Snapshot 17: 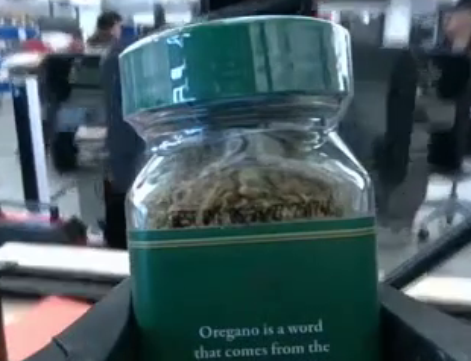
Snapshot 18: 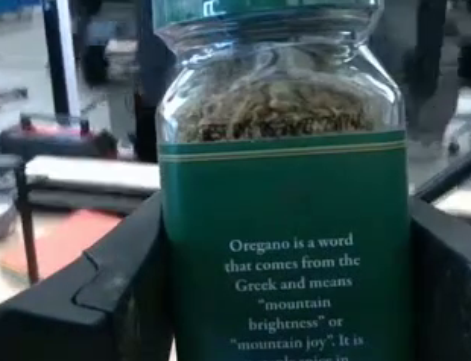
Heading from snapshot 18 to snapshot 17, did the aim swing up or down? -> Up.
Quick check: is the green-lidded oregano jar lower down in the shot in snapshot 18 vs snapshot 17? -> No.
